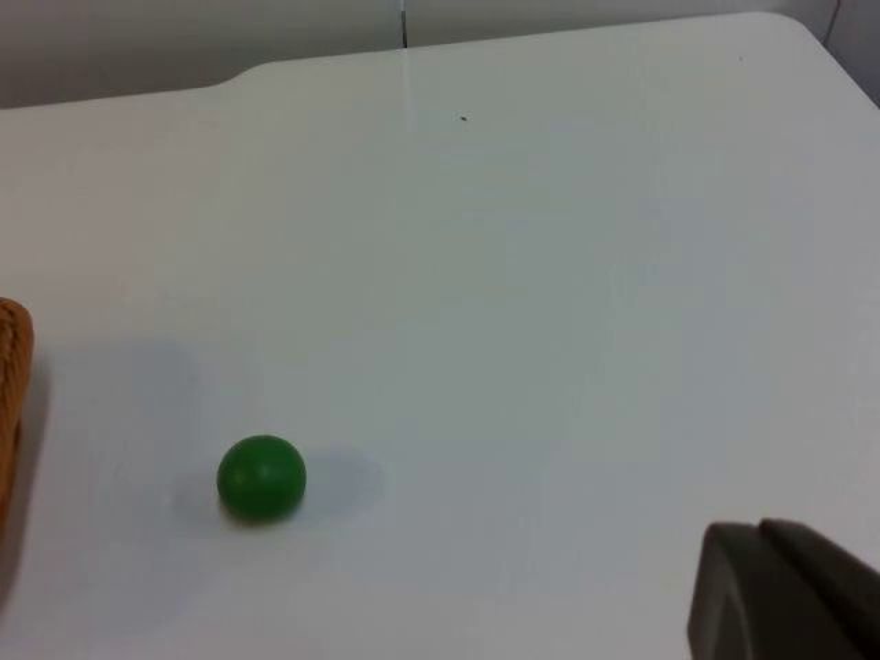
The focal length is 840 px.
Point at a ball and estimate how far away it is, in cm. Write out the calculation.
Position in the image: (263, 476)
Edge pixels: (216, 479), (305, 479)
Size in pixels = 305 − 216 = 89 px
Real size ≈ 4.5 cm
Depth = focal length × real size ÷ size in pixels = 840 × 4.5 ÷ 89 = 42.5 cm
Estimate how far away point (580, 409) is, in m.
0.486
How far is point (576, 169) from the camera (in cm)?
63.6
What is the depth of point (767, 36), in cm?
75.7
